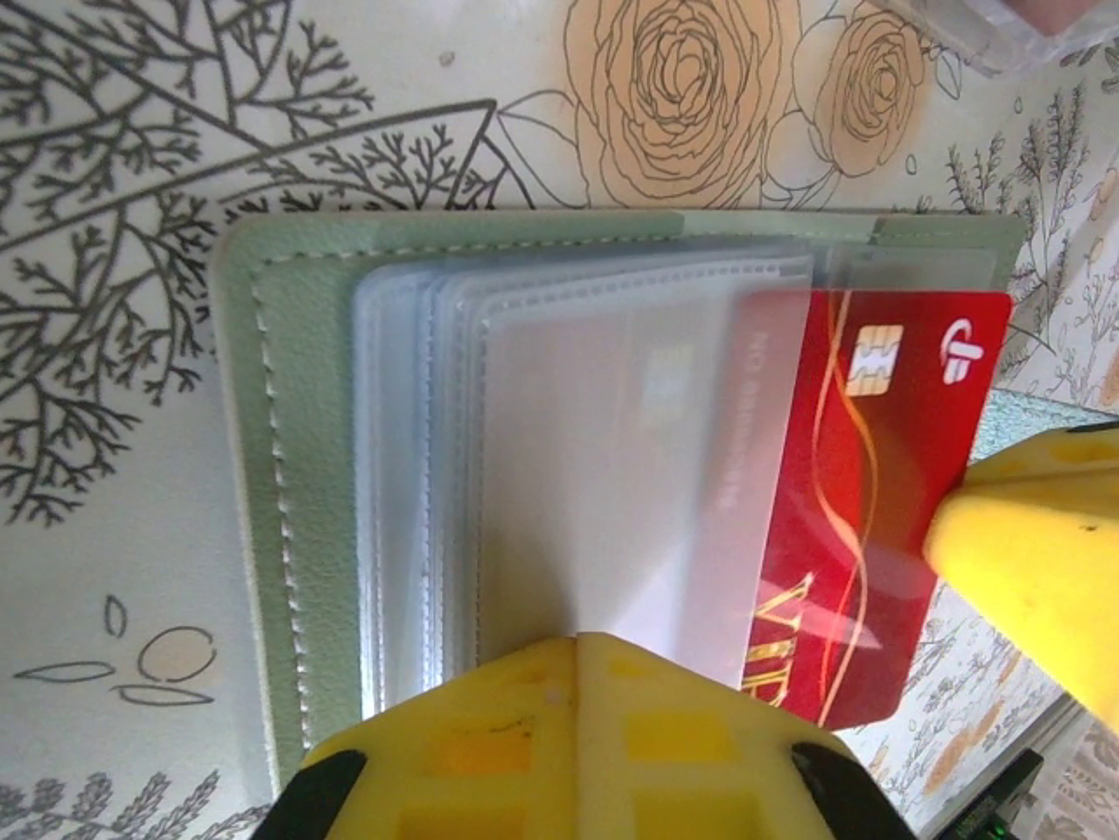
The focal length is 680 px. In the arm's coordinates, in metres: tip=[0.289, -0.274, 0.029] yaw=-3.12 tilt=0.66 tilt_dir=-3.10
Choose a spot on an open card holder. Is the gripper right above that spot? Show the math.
Open card holder: at (289, 527)
Going straight down, the gripper lands at: (520, 616)
Error right in the picture ≈ -0.029 m
Error up in the picture ≈ 0.030 m
Picture right, in the arm's axes = (cos(yaw), sin(yaw)) = (cos(-3.12), sin(-3.12)) = (-1.000, -0.022)
Picture up, in the arm's axes = (-sin(yaw), cos(yaw)) = (0.022, -1.000)
Move = error right × picture right + error up × picture up = -0.029 × (-1.000, -0.022) + 0.030 × (0.022, -1.000) = (0.030, -0.029) m
Goal = tip + move = (0.289, -0.274) + (0.030, -0.029) = (0.319, -0.303) m
Length of the move = √(0.030² + (-0.029)²) = 0.042 m
Lined up (within 0.02 m)? 0.042 ≥ 0.02, so no
